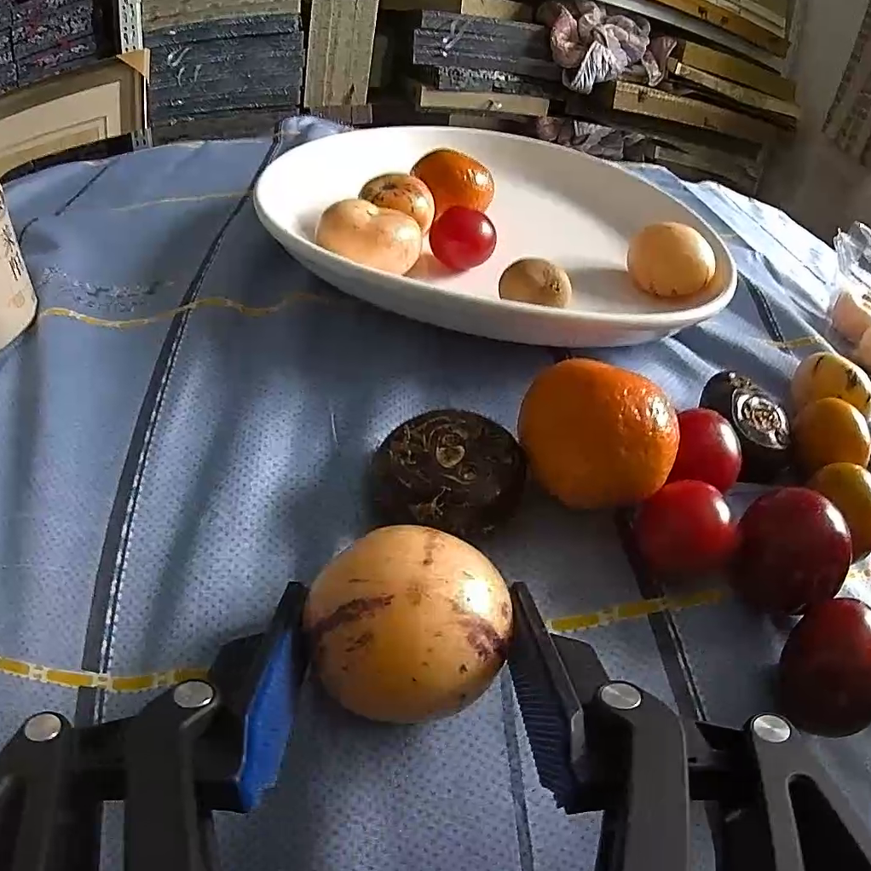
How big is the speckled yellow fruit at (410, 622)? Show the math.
Real span ≈ 4.2 cm
Endpoints: (313, 648), (510, 596)
Span in the image = √((510 - 313)² + (648 - 596)²) = 204 px
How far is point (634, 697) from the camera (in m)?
0.074
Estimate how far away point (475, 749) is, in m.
0.110
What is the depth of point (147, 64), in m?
0.826
